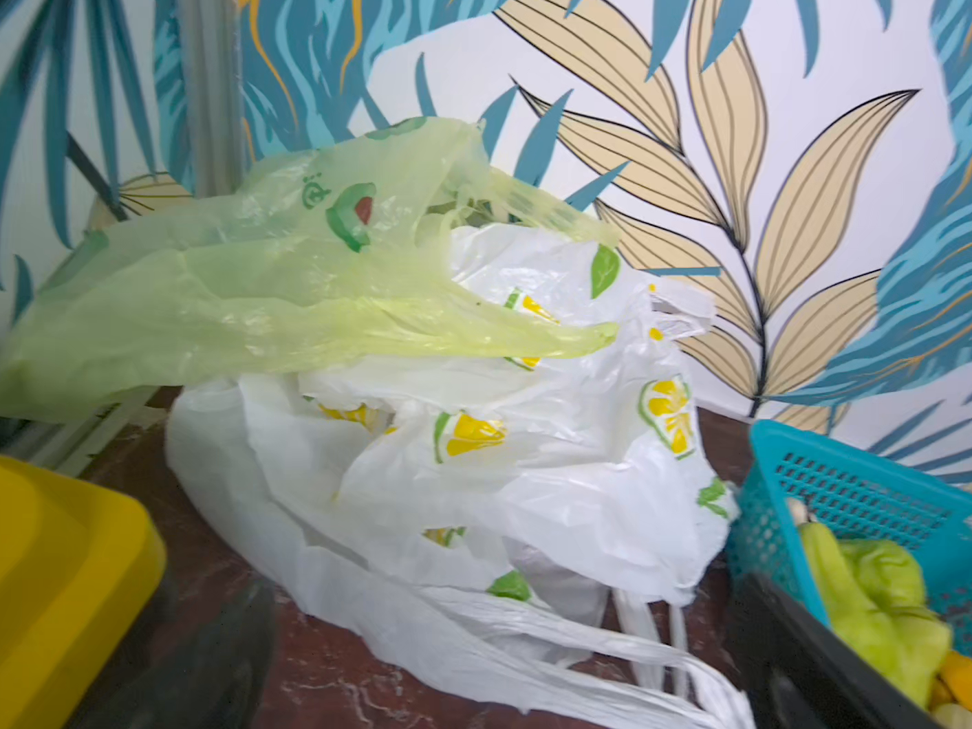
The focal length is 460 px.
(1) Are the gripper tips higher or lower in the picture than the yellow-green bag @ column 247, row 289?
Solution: lower
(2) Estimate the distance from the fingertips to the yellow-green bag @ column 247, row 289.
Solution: approximately 23 centimeters
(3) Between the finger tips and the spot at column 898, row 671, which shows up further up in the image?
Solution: the finger tips
